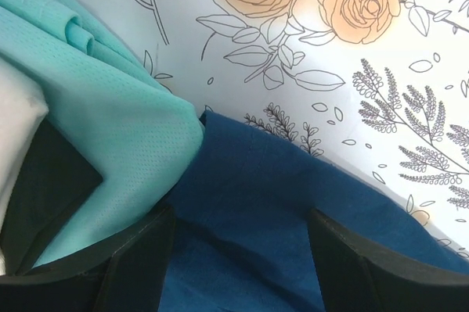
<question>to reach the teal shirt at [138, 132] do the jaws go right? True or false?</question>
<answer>false</answer>
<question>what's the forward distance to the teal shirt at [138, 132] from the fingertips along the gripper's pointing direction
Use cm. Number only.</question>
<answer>0.5</answer>
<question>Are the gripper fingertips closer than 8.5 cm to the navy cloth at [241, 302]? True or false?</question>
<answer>true</answer>
